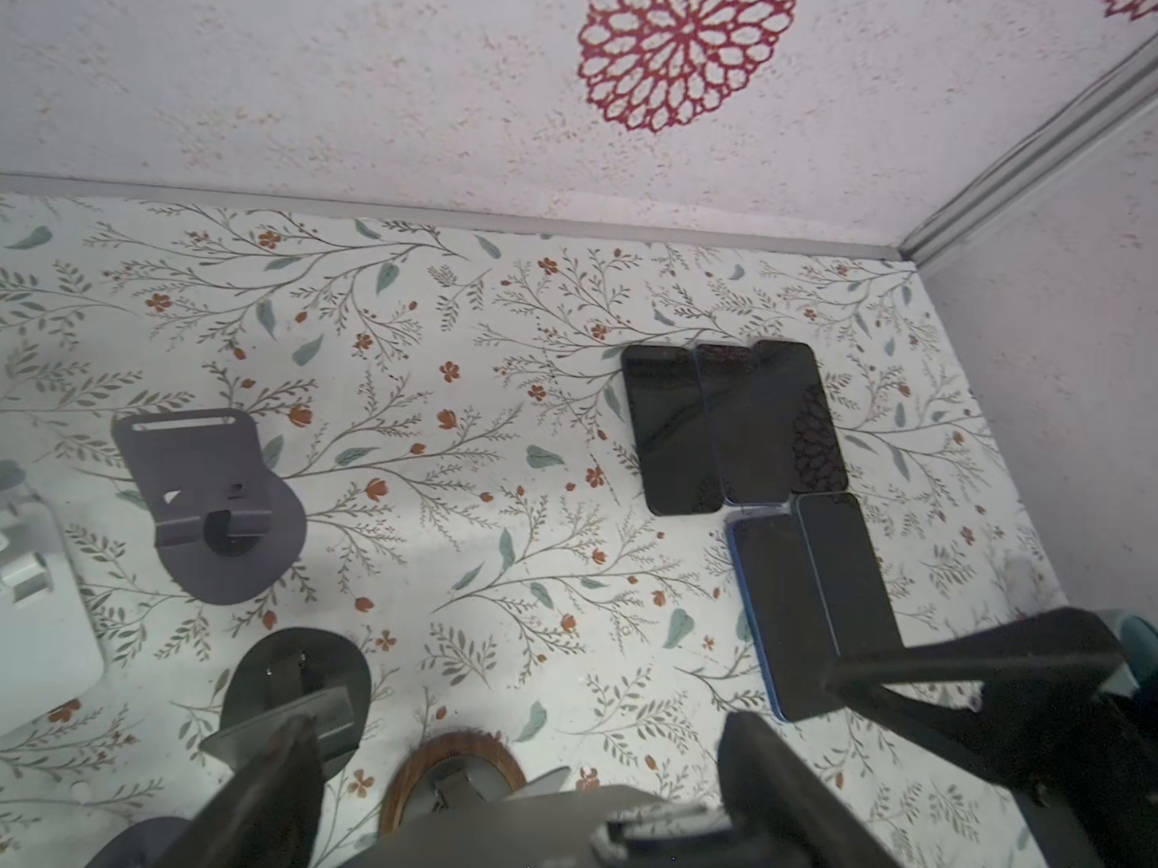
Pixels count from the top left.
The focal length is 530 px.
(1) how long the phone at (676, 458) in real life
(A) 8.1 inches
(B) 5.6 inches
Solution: (B)
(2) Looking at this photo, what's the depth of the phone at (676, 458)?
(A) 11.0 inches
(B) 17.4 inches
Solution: (B)
